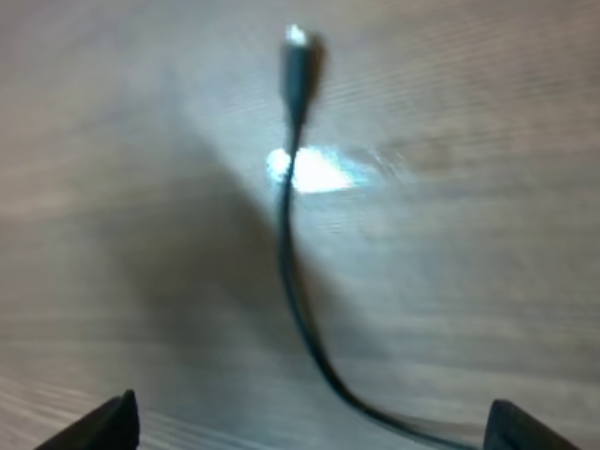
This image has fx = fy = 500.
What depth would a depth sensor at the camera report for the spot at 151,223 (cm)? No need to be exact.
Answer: 28 cm from the camera.
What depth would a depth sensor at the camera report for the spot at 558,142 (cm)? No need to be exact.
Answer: 17 cm from the camera.
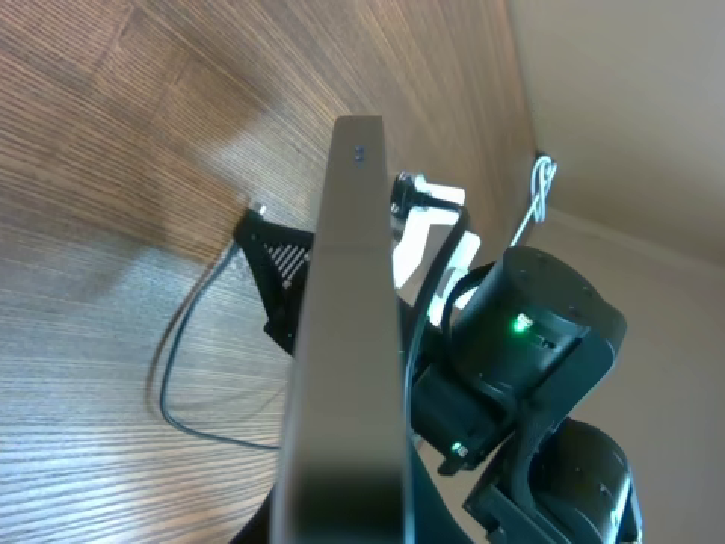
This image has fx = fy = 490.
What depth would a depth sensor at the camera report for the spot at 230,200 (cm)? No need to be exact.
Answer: 33 cm from the camera.
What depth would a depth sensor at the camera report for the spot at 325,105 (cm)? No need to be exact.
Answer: 36 cm from the camera.
